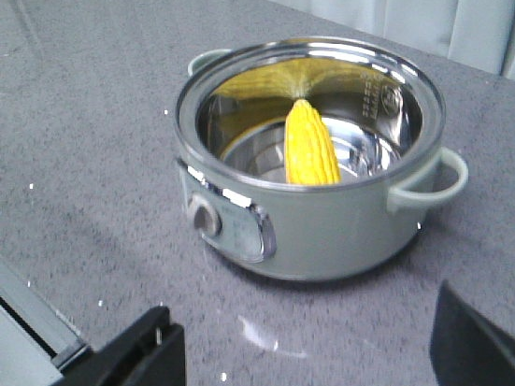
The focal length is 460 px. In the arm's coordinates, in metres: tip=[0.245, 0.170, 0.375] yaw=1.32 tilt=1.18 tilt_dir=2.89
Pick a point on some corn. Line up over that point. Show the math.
Corn: pixel (310, 159)
Spot straight below the gripper: below the picture
Error right in the picture ~ 0.005 m
Error up in the picture ~ 0.273 m
Picture right, in the arm's axes = (cos(yaw), sin(yaw)) = (cos(1.32), sin(1.32)) = (0.248, 0.969)
Picture up, in the arm's axes = (-sin(yaw), cos(yaw)) = (-0.969, 0.248)
Move = error right * picture right + error up * picture up = 0.005 * (0.248, 0.969) + 0.273 * (-0.969, 0.248) = (-0.263, 0.073) m
New position = tip + move = (0.245, 0.170) + (-0.263, 0.073) = (-0.018, 0.243) m
Length of the move = sqrt((-0.263)**2 + 0.073**2) = 0.273 m
Lined up to begin with (within 0.02 m)? 0.273 >= 0.02, so no
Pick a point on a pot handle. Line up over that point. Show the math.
Pot handle: pixel (402, 197)
Spot straight below the gripper: below the picture
Error right in the picture ~ 0.072 m
Error up in the picture ~ 0.194 m
Picture right, in the arm's axes = (cos(yaw), sin(yaw)) = (cos(1.32), sin(1.32)) = (0.248, 0.969)
Picture up, in the arm's axes = (-sin(yaw), cos(yaw)) = (-0.969, 0.248)
Move = error right * picture right + error up * picture up = 0.072 * (0.248, 0.969) + 0.194 * (-0.969, 0.248) = (-0.170, 0.118) m
New position = tip + move = (0.245, 0.170) + (-0.170, 0.118) = (0.075, 0.288) m
Length of the move = sqrt((-0.170)**2 + 0.118**2) = 0.207 m
Lined up to begin with (within 0.02 m)? 0.207 >= 0.02, so no
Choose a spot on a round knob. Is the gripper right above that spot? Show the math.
Round knob: pixel (204, 216)
Spot straight below the gripper: below the picture
Error right in the picture ~ -0.083 m
Error up in the picture ~ 0.209 m
Picture right, in the arm's axes = (cos(yaw), sin(yaw)) = (cos(1.32), sin(1.32)) = (0.248, 0.969)
Picture up, in the arm's axes = (-sin(yaw), cos(yaw)) = (-0.969, 0.248)
Move = error right * picture right + error up * picture up = -0.083 * (0.248, 0.969) + 0.209 * (-0.969, 0.248) = (-0.223, -0.029) m
New position = tip + move = (0.245, 0.170) + (-0.223, -0.029) = (0.022, 0.141) m
Length of the move = sqrt((-0.223)**2 + (-0.029)**2) = 0.225 m
Lined up (within 0.02 m)? 0.225 >= 0.02, so no
